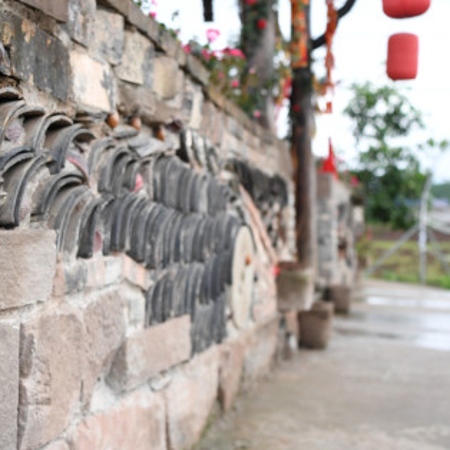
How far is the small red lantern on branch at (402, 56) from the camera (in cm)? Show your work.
Edge pixels: (402, 32), (402, 80)
Physical span ≈ 30.3 cm
Apparent span = 80 − 32 = 48 px
Focal length ≈ 720 px
Depth = focal length × physical span ÷ apparent span = 720 × 30.3 ÷ 48 = 454.5 cm
